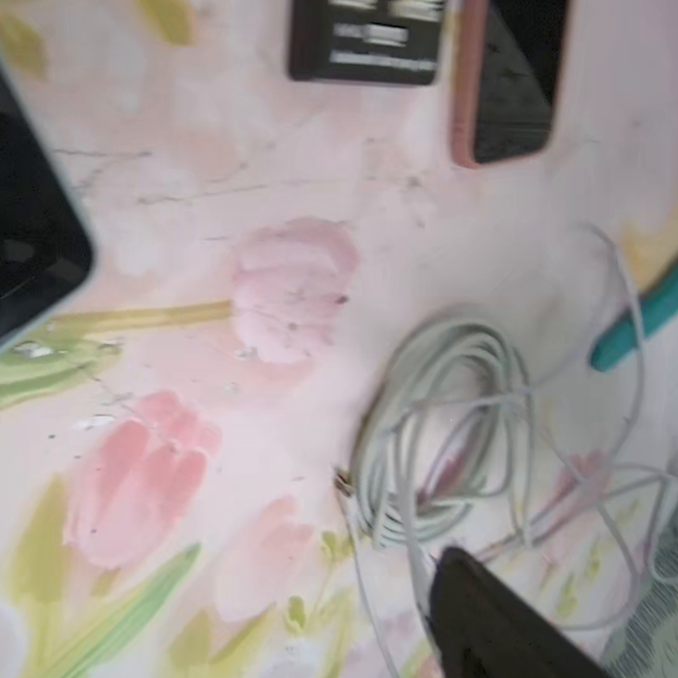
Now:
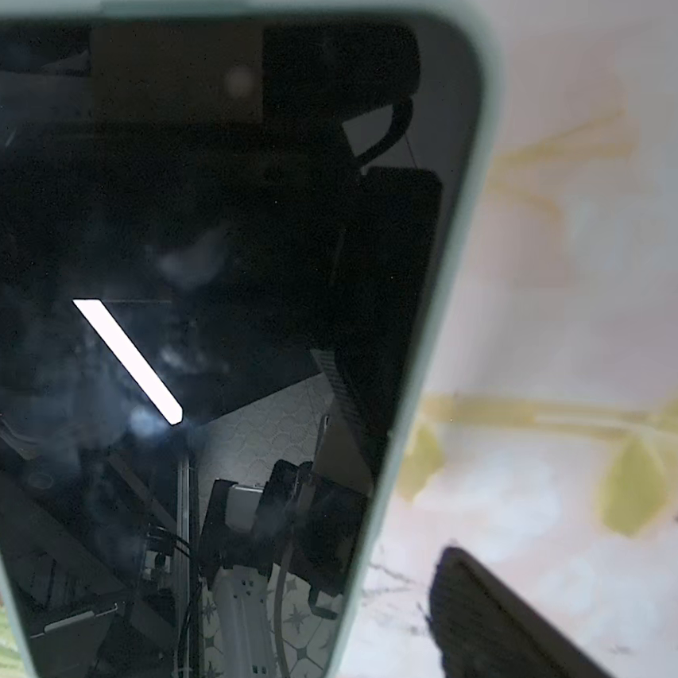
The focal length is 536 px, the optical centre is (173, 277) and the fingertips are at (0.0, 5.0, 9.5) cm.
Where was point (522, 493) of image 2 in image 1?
[107, 41]
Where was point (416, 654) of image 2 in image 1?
[164, 223]
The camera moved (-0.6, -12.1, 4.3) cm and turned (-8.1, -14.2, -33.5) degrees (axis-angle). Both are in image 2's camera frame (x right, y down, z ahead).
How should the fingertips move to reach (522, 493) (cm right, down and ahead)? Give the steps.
Same point in image 1: (107, 41)
Lens distortion: small
Corrected for the turn = (107, 41) rotated by (8.1, 14.2, 33.5) degrees = (415, -19)
Disparity in y = -19 − 493 = -512 px
Pixels from centre = -19 − 277 = -296 px
Depth = (focal length × move down − pixels from centre × move ahead) / disparity = (536 × (-12.1) − (-296) × 4.3) / (-512) = (-6485.6 − (-1272.8)) / (-512) = -5212.8 / (-512) = 10.2 cm
Right of the camera ≈ 6.7 cm
Down from the camera ≈ 3.9 cm
Offset = (right, down, depth) − fingertips = (6.7, 3.9, 10.2) − (0.0, 5.0, 9.5) = (6.7, -1.1, 0.7) cm
Is that point where the fingertips would close? no
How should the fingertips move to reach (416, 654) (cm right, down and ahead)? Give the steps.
Same point in image 1: (164, 223)
Lens distortion: small
Corrected for the turn = (164, 223) rotated by (8.1, 14.2, 33.5) degrees = (349, 189)
Disparity in y = 189 − 654 = -465 px
Pixels from centre = 189 − 277 = -88 px
Depth = (focal length × move down − pixels from centre × move ahead) / disparity = (536 × (-12.1) − (-88) × 4.3) / (-465) = (-6485.6 − (-378.4)) / (-465) = -6107.2 / (-465) = 13.1 cm
Right of the camera ≈ 6.0 cm
Down from the camera ≈ 8.7 cm
Offset = (right, down, depth) − fingertips = (6.0, 8.7, 13.1) − (0.0, 5.0, 9.5) = (6.0, 3.7, 3.6) cm
Is that point where the fingertips would close? no
